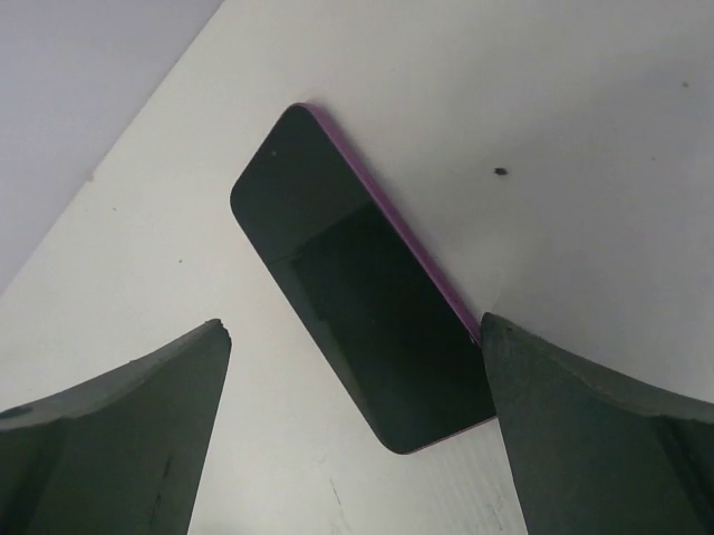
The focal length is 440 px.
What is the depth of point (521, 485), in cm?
11.5
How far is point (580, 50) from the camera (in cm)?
12.6
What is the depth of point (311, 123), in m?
0.178
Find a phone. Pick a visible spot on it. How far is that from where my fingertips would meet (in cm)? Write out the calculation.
Where the fingertips would meet: at (354, 324), depth ≈ 14.9 cm
Phone: at (393, 328), depth ≈ 17.9 cm
Ahead = object depth - fingertip depth = 17.9 - 14.9 = 3.0 cm
Right of the fingertips ≈ 1.6 cm
Down from the fingertips ≈ 0.5 cm
Straight-line distance = sqrt(ahead^2 + right^2 + down^2) = sqrt(3.0^2 + 1.6^2 + 0.5^2) = 3.4 cm
